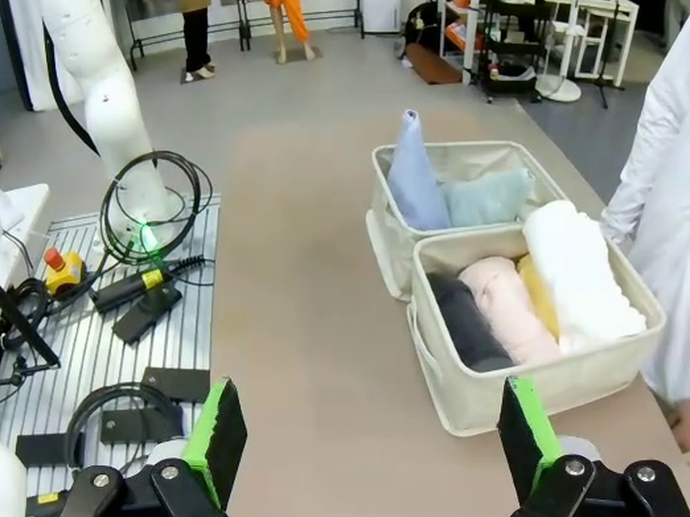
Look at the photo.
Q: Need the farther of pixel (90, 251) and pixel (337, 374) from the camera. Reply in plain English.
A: Pixel (90, 251) sits farther back.
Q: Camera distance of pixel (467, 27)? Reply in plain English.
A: About 2.953 metres.
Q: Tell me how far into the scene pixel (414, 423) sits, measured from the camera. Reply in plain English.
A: That's 0.568 metres.
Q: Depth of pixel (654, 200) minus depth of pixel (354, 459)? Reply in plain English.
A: Around 0.105 metres deeper.
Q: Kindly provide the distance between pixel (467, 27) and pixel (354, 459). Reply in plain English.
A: Around 3.135 metres.
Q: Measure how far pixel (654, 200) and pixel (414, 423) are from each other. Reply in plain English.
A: Around 0.508 metres.
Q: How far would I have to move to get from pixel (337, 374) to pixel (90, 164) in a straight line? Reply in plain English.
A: Roughly 2.706 metres in a straight line.
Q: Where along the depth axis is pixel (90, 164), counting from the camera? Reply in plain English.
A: About 2.686 metres from the camera.
